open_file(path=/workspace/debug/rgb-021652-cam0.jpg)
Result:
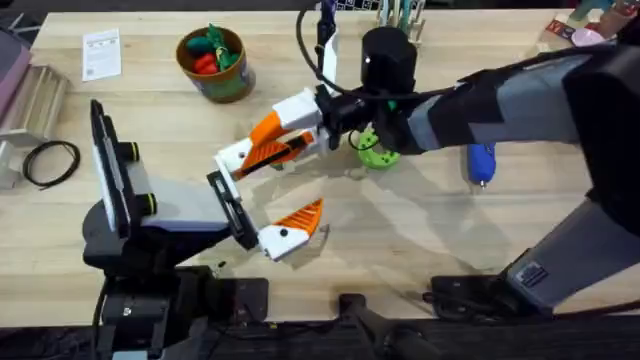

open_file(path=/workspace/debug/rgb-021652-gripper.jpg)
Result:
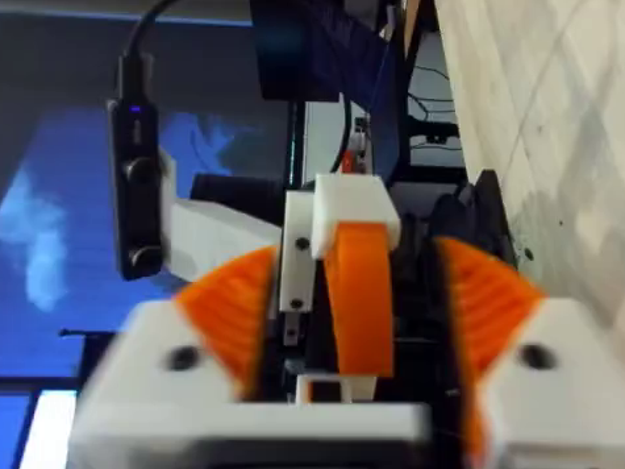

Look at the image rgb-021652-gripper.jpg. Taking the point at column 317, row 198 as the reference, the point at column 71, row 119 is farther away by 2.494 m.
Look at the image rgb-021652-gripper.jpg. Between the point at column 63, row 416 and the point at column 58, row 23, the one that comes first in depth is the point at column 63, row 416.
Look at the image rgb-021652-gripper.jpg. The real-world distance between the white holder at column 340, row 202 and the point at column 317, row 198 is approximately 0.020 m.
